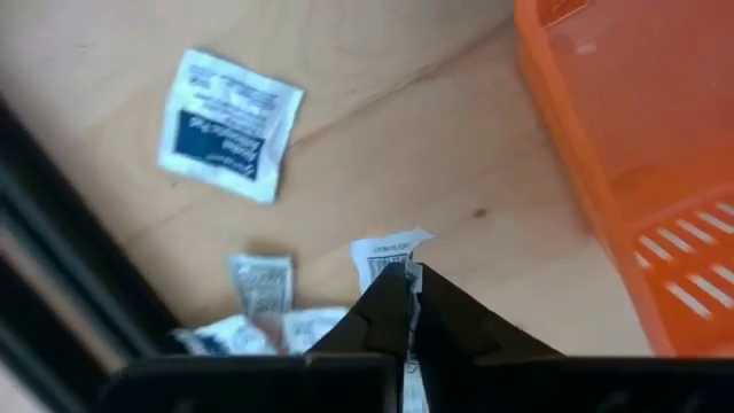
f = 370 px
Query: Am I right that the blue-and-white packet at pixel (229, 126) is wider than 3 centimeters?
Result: Yes.
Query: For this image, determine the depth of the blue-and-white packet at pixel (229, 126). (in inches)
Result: 5.5 inches or so.
